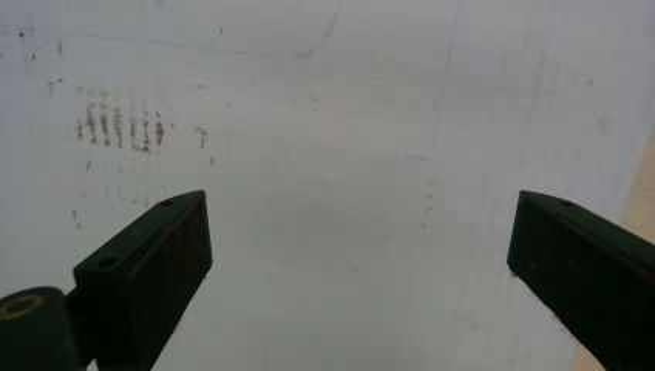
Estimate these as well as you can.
Report the depth value at point x=618, y=243. I need it in centimetres. -> 6.4 centimetres.
What distance is there between point x=609, y=119 and point x=210, y=47? I need it in centimetres. -> 27.6 centimetres.
What's the depth to point x=210, y=47? I need it in centimetres. -> 24.4 centimetres.
Depth estimate for point x=138, y=169, please. I need it in centimetres. -> 27.2 centimetres.
What distance separates point x=553, y=76 from the camera? I need it in centimetres. -> 21.6 centimetres.
From the camera, how far is point x=609, y=119? I need it in centimetres. -> 21.7 centimetres.
Guess how far point x=366, y=195 is from the lens. I need it in centimetres. -> 25.0 centimetres.
